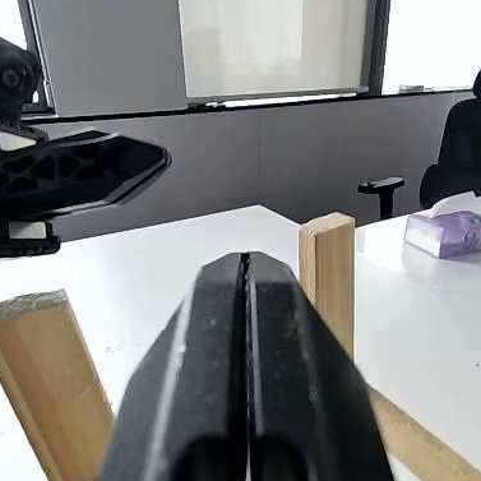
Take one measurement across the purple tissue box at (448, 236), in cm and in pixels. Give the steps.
Real span ≈ 7.8 cm
Endpoints: (447, 214), (450, 256)
Span in the image = sqrt((450 - 447)^2 + (256 - 214)^2) = 42 px
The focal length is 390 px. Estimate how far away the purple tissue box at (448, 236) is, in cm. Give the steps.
Distance from the camera = focal length * real span / span in the image = 390 * 7.8 / 42 = 72.4 cm
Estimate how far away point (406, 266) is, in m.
0.689
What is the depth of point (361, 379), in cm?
6.5
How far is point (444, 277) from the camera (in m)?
0.646
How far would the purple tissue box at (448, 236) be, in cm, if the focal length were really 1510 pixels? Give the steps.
Distance from the camera = focal length * real span / span in the image = 1510 * 7.8 / 42 = 280.4 cm
